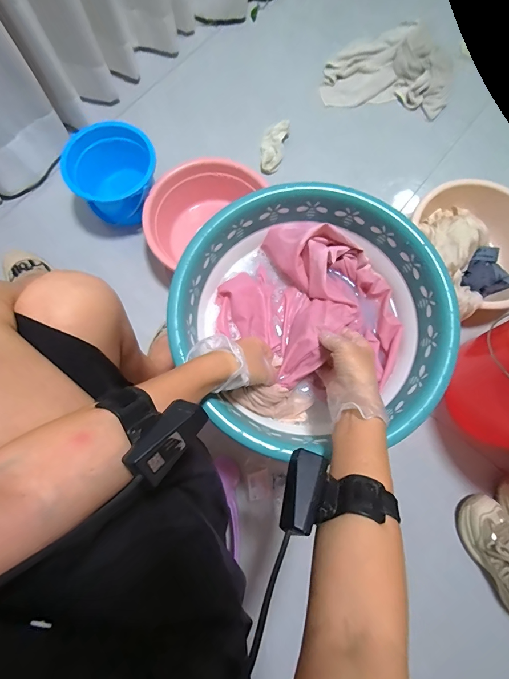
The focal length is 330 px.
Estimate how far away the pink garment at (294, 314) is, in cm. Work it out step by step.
Edge pixels: (215, 326), (402, 327)
True span: about 27.2 cm
Span in the image = sqrt((402 - 215)^2 + (327 - 326)^2) = 187 px
Distance = focal length * true span / span in the image = 330 * 27.2 / 187 = 48.0 cm
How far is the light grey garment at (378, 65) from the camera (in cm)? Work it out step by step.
Edge pixels: (323, 71), (452, 71)
True span: about 38.3 cm
Span in the image = 452 - 323 = 129 px
Distance = focal length * true span / span in the image = 330 * 38.3 / 129 = 98.0 cm
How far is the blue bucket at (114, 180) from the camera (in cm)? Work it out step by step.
Edge pixels: (110, 120), (110, 224)
True span: about 25.4 cm
Span in the image = 224 - 120 = 104 px
Distance = focal length * true span / span in the image = 330 * 25.4 / 104 = 80.6 cm
